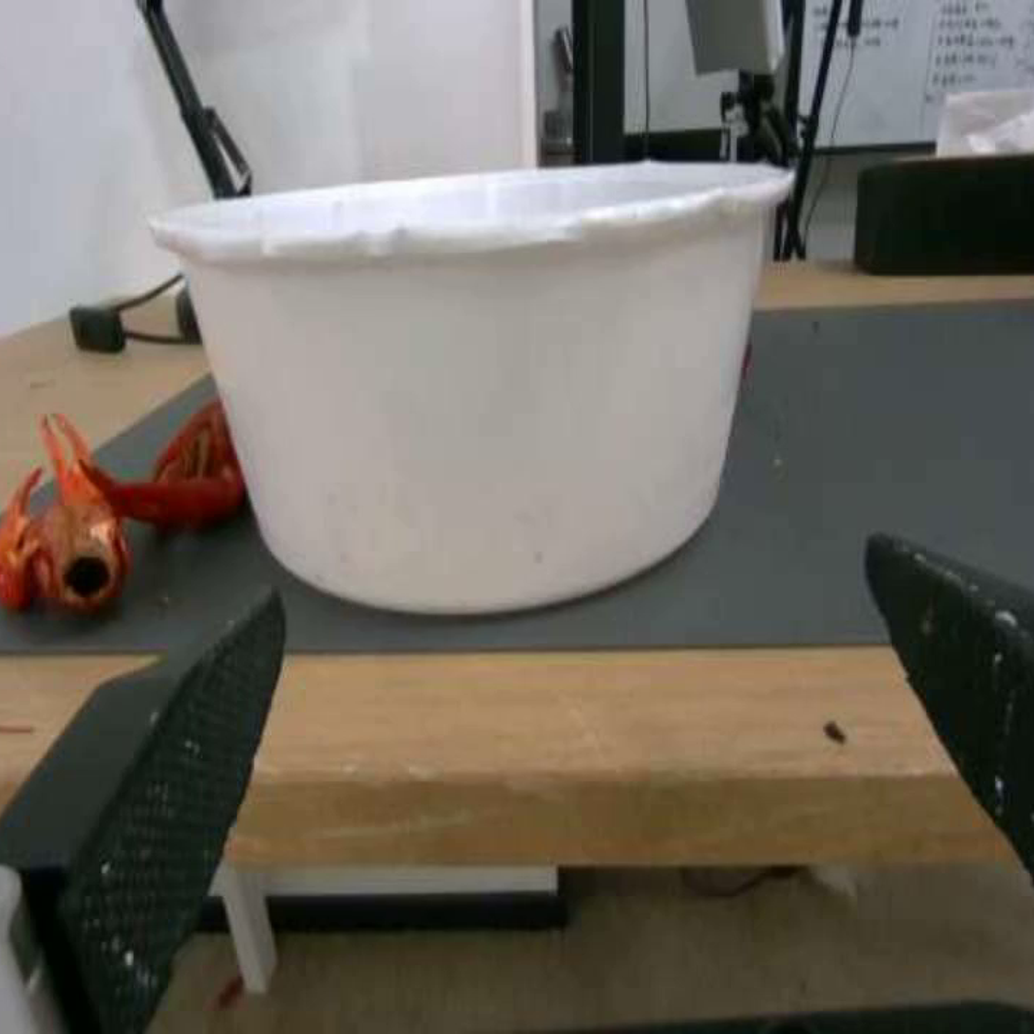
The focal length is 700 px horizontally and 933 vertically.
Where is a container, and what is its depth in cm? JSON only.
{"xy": [477, 371], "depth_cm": 17.7}
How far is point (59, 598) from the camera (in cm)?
21.7
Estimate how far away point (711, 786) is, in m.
0.161
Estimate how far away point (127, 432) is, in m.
0.399
